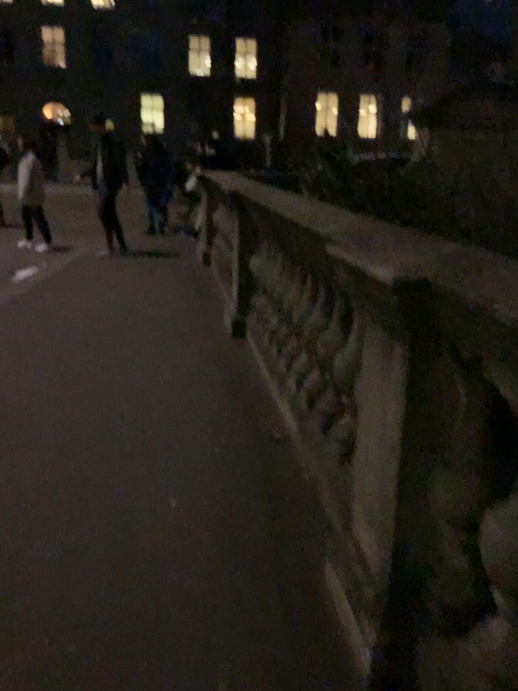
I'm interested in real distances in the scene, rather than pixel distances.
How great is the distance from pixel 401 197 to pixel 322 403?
4.86 ft

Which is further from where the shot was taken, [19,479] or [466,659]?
[19,479]

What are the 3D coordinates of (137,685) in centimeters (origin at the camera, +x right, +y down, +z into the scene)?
(-31, 86, 161)

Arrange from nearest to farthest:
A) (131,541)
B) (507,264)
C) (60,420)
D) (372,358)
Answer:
1. (507,264)
2. (372,358)
3. (131,541)
4. (60,420)

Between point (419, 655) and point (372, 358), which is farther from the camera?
point (372, 358)

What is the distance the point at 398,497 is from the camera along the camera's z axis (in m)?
1.51

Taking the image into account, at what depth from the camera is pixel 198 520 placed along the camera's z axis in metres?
2.36

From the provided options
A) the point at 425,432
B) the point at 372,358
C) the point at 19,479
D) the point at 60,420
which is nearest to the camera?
the point at 425,432

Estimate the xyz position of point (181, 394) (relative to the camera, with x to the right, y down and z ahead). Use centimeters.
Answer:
(-44, 28, 358)

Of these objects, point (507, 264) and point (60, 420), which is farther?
point (60, 420)

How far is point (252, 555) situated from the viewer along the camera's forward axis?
2152 millimetres

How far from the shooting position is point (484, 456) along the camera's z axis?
1.46m

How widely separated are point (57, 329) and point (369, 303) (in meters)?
3.77

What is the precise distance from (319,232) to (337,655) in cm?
135

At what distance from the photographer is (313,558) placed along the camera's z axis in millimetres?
2145

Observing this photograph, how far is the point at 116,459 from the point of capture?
282 centimetres

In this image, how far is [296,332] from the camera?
319cm

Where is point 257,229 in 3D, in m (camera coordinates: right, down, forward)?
(-0.01, -0.75, 4.09)

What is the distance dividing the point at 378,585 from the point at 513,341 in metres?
0.87

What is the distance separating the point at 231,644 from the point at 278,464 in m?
1.10

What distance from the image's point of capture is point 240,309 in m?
4.61

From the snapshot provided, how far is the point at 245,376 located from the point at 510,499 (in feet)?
8.76

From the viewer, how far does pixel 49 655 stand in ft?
5.58
